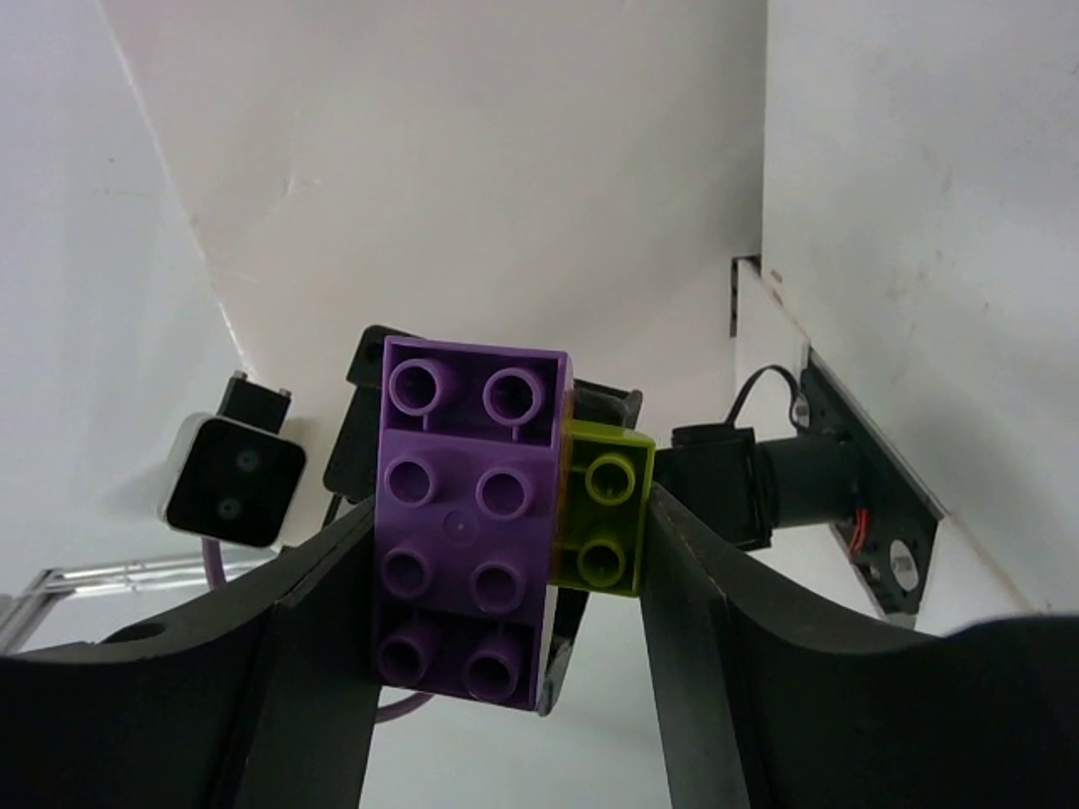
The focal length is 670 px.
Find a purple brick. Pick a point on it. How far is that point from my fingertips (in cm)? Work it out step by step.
Where the fingertips would meet: pixel (519, 495), depth ≈ 14.9 cm
Purple brick: pixel (469, 513), depth ≈ 11.2 cm
Ahead = object depth − fingertip depth = 11.2 − 14.9 = -3.7 cm
Right of the fingertips ≈ -0.7 cm
Down from the fingertips ≈ -0.2 cm
Distance = √(ahead² + right² + down²) = √((-3.7)² + (-0.7)² + (-0.2)²) = 3.8 cm
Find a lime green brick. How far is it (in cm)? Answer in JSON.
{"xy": [604, 509], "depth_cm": 13.0}
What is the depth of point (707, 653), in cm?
8.2
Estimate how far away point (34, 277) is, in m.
0.68
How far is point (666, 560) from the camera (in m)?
0.11
